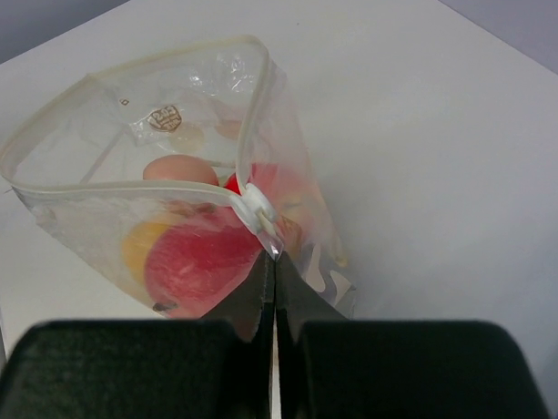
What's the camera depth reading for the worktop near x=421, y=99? 441 millimeters
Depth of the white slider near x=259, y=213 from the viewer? 121 millimeters
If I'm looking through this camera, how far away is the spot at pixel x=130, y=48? 568 millimeters
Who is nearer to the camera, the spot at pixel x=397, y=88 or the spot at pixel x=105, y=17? The spot at pixel x=397, y=88
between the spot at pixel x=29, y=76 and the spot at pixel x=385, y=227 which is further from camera The spot at pixel x=29, y=76
